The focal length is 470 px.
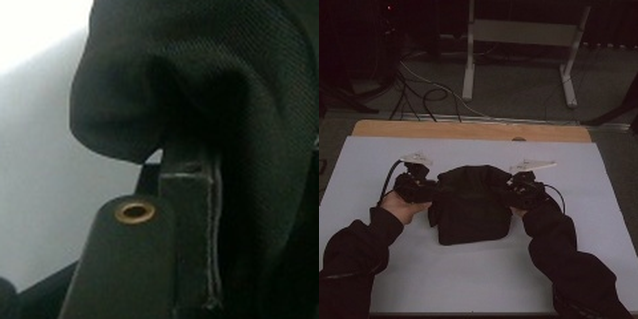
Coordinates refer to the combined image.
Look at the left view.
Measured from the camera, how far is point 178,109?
0.313 ft

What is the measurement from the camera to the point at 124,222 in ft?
0.238

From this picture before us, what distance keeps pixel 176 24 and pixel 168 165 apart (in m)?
0.027

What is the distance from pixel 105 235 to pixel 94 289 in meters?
0.011

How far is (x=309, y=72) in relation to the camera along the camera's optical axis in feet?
0.276

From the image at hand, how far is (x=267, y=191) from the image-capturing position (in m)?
0.083

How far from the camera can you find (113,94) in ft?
0.314

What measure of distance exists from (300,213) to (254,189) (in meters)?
0.010

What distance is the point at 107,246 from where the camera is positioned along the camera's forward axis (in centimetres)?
6.7

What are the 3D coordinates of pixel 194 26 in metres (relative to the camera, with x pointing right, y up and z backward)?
(0.007, 0.025, -0.086)

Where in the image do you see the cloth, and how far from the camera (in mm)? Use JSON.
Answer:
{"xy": [228, 26], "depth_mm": 84}

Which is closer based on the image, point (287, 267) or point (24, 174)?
point (287, 267)

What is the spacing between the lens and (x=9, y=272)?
0.615 feet

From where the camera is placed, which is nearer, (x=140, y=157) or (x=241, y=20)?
(x=241, y=20)

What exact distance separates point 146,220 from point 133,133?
1.36 inches

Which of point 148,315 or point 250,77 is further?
point 250,77

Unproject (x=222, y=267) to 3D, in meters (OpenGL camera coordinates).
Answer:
(0.012, -0.021, -0.091)

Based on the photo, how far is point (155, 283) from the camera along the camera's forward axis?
0.197 ft
